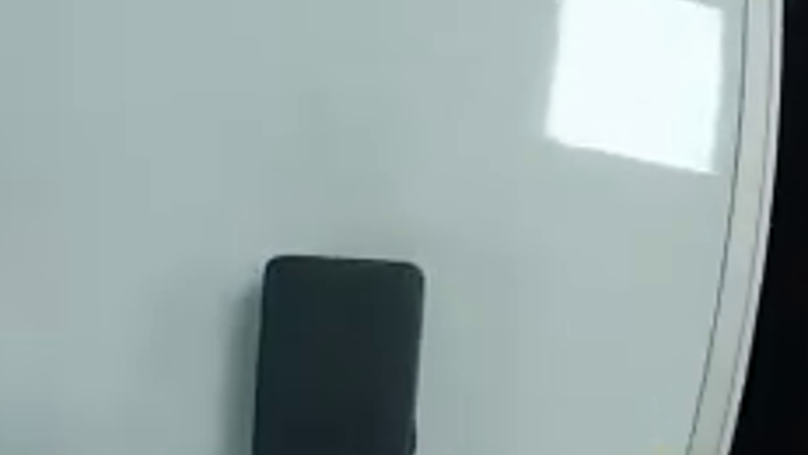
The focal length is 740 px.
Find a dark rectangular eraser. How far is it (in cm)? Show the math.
Location: (337, 341)
Endpoints: (256, 429), (413, 438)
Apparent size = sqrt((413 - 256)**2 + (438 - 429)**2) = 157 px
True size ~ 4.7 cm
Distance from the camera = focal length * true size / apparent size = 740 * 4.7 / 157 = 22.2 cm
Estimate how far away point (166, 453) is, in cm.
25.2
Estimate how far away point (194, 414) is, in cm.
25.3
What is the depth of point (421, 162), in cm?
25.5
